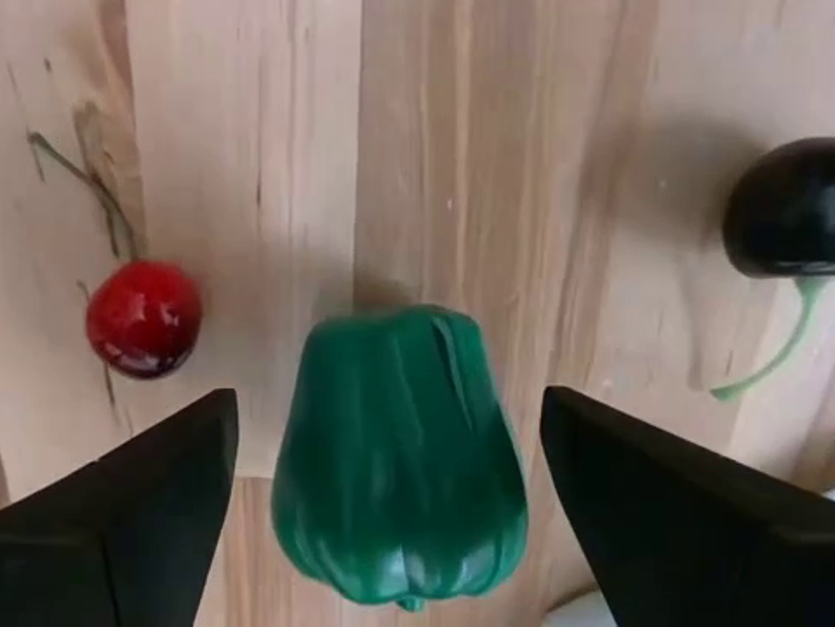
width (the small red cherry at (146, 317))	2.3 cm.
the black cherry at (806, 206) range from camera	9.4 cm.
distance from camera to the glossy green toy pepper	8.9 cm.
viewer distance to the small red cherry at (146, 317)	10.8 cm.
